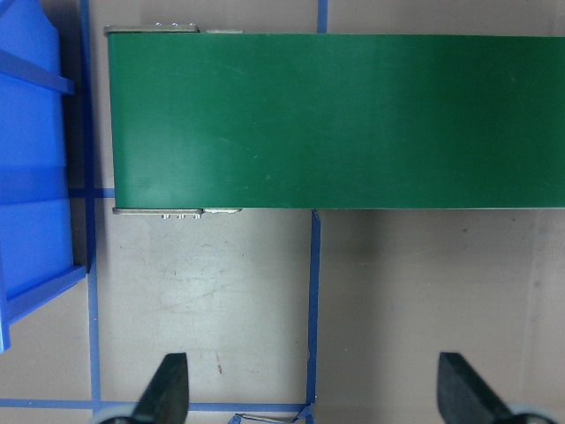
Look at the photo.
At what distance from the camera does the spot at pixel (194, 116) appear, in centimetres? about 35.3 cm
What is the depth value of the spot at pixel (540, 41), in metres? about 0.352 m
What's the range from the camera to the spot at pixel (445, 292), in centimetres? about 44.9 cm
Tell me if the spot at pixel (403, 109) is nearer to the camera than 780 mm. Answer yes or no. yes
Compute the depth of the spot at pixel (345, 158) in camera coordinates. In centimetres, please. about 36.0 cm
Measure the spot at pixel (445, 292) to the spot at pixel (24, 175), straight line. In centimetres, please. about 42.7 cm
